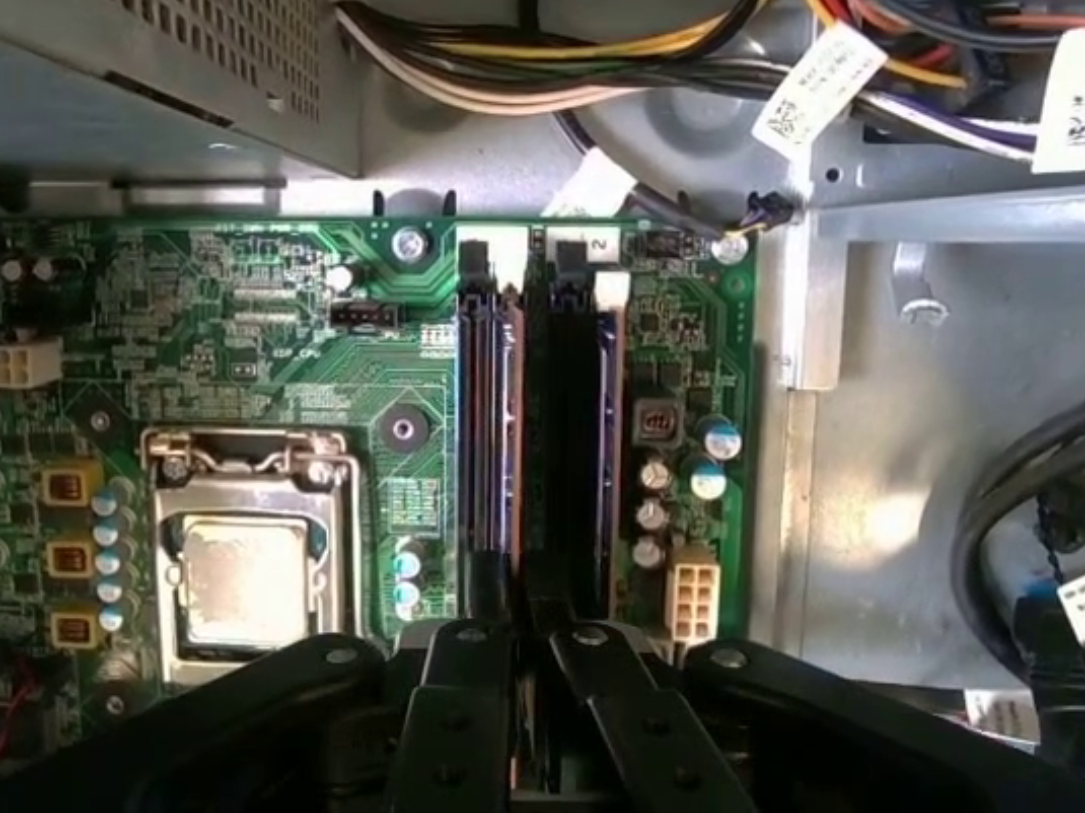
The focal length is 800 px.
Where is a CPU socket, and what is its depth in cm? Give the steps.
Location: (254, 503)
Opposite edges: (154, 556), (357, 553)
Apparent size = √((357 − 154)² + (556 − 553)²) = 203 px
Real size ≈ 4.9 cm
Distance from the camera = focal length × real size ÷ apparent size = 800 × 4.9 ÷ 203 = 19.3 cm
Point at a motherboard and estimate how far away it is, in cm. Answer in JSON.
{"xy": [118, 457], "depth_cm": 19.6}
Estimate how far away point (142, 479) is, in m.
0.196
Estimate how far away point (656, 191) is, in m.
0.189
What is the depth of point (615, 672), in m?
0.104
